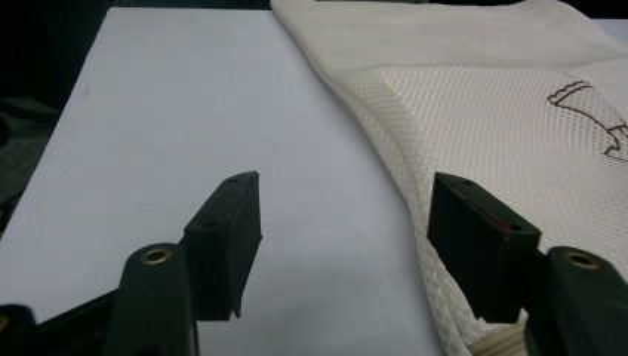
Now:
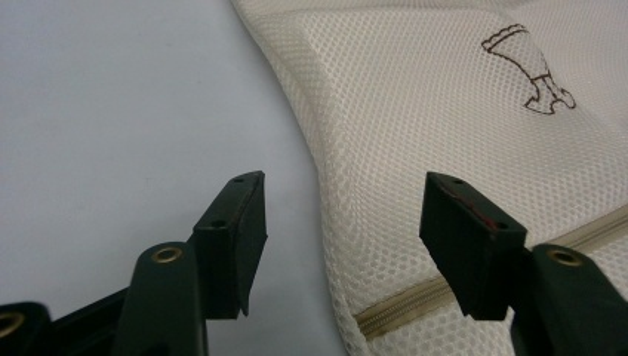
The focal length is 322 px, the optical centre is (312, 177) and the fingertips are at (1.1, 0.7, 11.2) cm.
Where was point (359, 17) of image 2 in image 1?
[432, 71]
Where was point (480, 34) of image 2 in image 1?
[545, 90]
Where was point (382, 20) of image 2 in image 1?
[453, 74]
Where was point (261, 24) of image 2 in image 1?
[344, 76]
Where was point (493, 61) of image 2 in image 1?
[563, 113]
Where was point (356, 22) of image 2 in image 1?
[430, 76]
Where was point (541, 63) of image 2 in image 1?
[614, 114]
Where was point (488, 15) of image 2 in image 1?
[550, 73]
